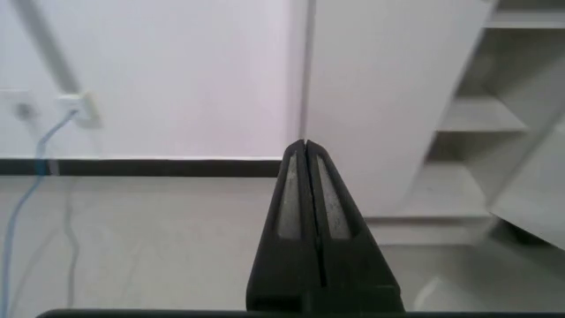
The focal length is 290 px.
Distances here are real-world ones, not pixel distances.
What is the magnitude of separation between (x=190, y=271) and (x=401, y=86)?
2.227 ft

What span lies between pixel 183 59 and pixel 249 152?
0.340 metres

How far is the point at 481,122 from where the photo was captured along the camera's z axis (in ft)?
2.151

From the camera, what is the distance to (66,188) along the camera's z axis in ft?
3.106

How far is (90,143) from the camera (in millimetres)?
904

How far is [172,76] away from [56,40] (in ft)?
0.928

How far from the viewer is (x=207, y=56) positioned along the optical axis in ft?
2.435

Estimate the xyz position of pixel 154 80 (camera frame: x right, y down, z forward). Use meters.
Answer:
(-0.343, -0.224, 0.781)

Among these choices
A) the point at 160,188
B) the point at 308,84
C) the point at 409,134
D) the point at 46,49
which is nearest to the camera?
the point at 308,84

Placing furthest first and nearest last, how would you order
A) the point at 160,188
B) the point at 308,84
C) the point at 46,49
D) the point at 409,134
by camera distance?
the point at 160,188, the point at 46,49, the point at 409,134, the point at 308,84

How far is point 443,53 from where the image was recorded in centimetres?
45.9

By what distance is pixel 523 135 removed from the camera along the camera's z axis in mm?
645

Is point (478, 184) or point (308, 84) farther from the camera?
point (478, 184)

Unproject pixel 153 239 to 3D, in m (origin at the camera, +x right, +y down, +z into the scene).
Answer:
(-0.368, 0.223, 0.833)

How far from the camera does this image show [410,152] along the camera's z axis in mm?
599

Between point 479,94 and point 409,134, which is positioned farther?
point 479,94

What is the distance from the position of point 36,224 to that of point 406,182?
1055 millimetres

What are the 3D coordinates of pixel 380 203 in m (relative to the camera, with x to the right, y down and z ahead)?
(0.248, 0.101, 0.711)

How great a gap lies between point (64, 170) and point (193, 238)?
52.4cm

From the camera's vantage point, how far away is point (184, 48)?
729 mm

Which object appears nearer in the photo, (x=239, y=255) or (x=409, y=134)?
(x=409, y=134)

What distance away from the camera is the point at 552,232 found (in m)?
0.678

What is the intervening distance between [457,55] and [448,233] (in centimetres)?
60.7
